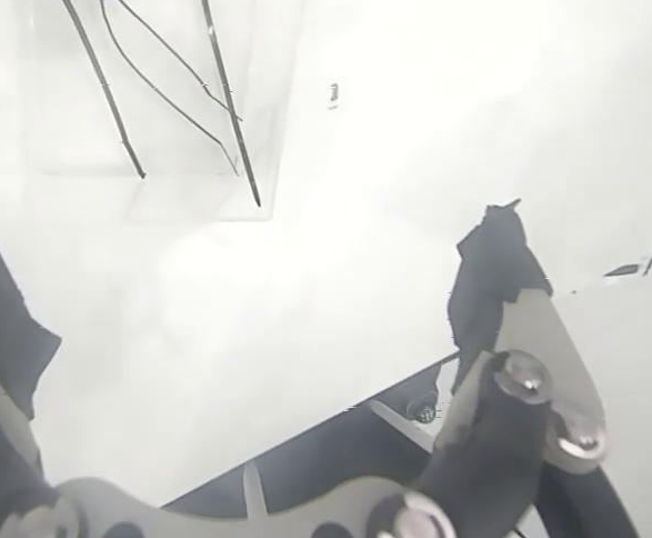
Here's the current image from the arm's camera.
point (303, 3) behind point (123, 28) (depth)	2.8 centimetres
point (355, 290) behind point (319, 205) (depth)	4.3 centimetres
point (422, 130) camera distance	26.2 centimetres
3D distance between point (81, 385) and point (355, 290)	15.9 centimetres
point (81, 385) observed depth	24.8 centimetres
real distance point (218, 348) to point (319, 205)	9.7 centimetres
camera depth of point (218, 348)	27.6 centimetres
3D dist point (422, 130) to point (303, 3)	9.4 centimetres
